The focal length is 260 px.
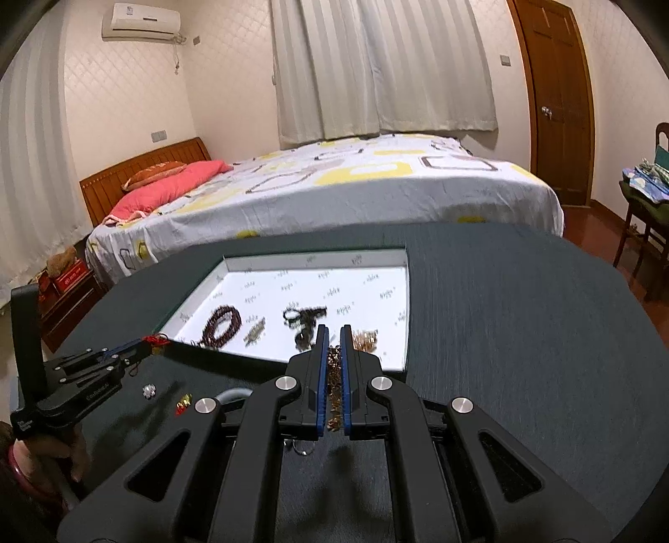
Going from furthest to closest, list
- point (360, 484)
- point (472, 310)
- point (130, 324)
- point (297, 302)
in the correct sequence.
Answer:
point (130, 324) > point (297, 302) > point (472, 310) > point (360, 484)

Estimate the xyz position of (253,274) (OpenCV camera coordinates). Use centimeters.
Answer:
(-14.3, 0.9, 44.0)

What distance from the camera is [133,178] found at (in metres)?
1.210

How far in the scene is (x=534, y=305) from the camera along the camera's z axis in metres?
0.255

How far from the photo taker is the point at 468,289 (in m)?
0.313

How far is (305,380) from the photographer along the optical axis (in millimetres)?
81

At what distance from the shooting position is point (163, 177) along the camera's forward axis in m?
1.263

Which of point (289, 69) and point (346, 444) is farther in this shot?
point (289, 69)

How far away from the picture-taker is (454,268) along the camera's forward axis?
0.361 metres

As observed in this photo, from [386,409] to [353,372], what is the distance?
20 millimetres

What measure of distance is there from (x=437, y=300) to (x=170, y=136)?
2.389 metres

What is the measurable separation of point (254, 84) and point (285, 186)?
1689 mm

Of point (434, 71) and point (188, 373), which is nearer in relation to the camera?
point (188, 373)

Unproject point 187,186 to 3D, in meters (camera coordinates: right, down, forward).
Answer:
(-0.868, -0.492, 1.297)

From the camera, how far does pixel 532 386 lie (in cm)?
17.1

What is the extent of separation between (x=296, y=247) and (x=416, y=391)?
15.80 inches

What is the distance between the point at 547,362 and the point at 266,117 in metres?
2.264

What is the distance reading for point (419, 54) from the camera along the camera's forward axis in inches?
49.42

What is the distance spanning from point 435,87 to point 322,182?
147.3cm

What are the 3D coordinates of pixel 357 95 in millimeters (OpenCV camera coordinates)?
(167, -1243, 1535)

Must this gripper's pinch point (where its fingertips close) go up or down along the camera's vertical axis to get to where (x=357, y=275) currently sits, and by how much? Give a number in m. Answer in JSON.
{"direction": "up", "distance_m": 0.028}

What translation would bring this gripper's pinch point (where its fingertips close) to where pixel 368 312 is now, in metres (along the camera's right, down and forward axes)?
(0.040, 0.016, 0.180)

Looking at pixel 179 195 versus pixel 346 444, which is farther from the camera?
pixel 179 195

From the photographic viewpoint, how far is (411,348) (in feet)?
0.831

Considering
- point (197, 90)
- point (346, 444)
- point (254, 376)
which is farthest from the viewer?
point (197, 90)

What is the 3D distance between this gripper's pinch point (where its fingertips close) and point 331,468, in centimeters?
12.6

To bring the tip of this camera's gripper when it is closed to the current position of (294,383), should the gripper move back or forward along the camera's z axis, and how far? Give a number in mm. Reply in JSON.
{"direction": "back", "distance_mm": 54}
